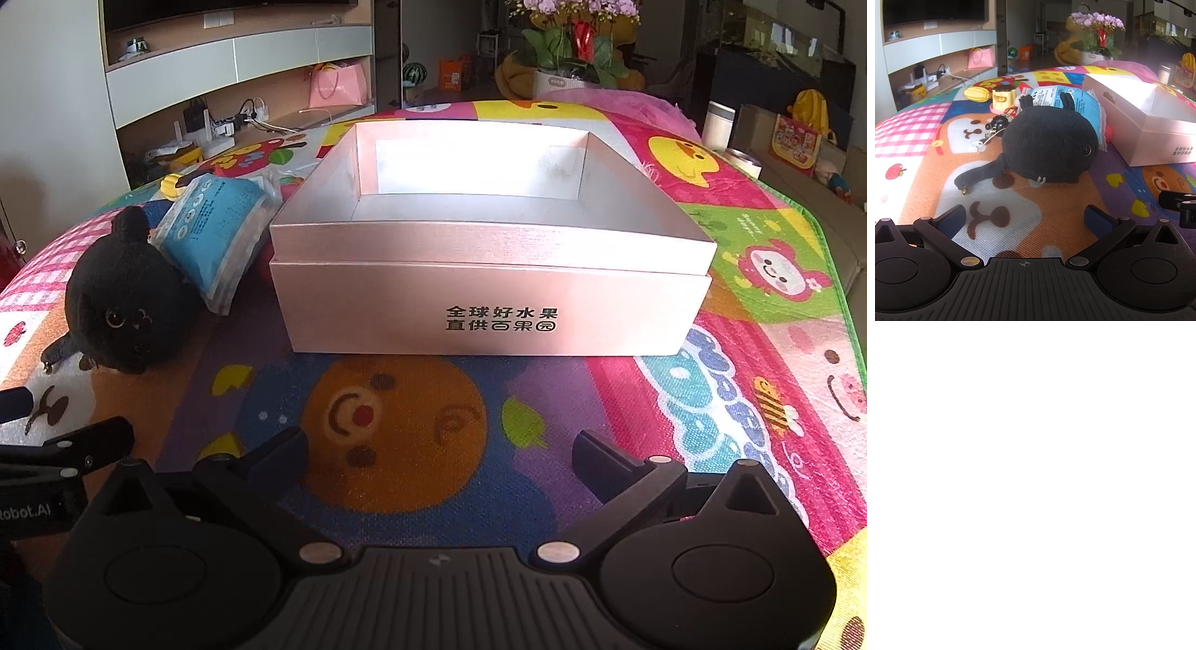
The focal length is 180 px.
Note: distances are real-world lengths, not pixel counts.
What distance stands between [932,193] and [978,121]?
158 millimetres

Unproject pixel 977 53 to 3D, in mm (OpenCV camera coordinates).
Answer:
(-667, -1280, 1854)

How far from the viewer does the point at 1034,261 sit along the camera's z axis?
61 mm

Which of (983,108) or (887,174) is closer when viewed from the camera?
(887,174)

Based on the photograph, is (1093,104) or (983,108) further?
(983,108)

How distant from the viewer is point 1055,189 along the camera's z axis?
17.7 centimetres

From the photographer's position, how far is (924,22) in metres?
0.992

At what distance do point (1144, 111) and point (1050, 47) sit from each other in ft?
18.378

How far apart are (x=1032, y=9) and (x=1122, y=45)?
2714 mm

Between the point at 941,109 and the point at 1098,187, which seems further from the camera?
the point at 941,109

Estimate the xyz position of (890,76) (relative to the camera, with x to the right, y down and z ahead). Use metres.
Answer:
(-1.012, -0.607, 0.906)

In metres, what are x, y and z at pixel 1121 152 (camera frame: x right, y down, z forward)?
(0.110, -0.011, 0.218)

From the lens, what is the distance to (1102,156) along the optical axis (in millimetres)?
218

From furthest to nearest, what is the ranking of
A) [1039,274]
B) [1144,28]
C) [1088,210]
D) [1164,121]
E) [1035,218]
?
[1144,28]
[1164,121]
[1035,218]
[1088,210]
[1039,274]

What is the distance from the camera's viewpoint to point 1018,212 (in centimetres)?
15.4

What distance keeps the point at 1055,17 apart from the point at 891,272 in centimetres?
641.6

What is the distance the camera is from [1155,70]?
1710 millimetres

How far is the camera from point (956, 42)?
1310 mm

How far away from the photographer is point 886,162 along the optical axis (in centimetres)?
19.2

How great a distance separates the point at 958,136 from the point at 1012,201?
14.2 centimetres

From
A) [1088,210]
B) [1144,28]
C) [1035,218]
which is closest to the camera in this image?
[1088,210]

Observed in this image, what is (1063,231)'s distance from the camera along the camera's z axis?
141mm

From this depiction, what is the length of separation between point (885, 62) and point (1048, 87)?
1.105 meters
